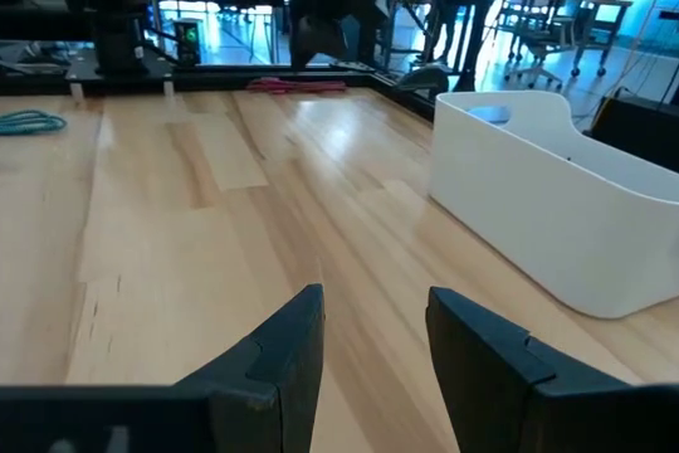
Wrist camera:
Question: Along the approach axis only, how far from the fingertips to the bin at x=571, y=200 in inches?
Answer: 4.8 in

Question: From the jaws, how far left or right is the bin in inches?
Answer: right: 4.6 in

